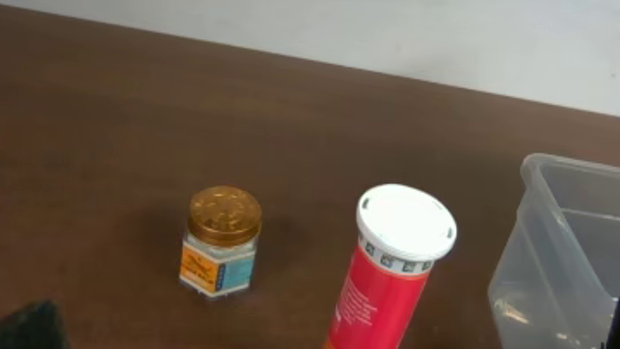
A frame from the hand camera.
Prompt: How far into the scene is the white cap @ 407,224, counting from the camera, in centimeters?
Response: approx. 18.1 cm

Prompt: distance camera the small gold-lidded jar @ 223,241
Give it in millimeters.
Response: approx. 299 mm

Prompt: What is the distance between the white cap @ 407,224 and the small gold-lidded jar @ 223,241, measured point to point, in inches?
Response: approx. 5.6 in

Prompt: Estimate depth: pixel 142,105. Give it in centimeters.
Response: approx. 48.0 cm

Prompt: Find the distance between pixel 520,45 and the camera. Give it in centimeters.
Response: approx. 62.0 cm

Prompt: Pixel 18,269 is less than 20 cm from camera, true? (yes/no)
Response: no

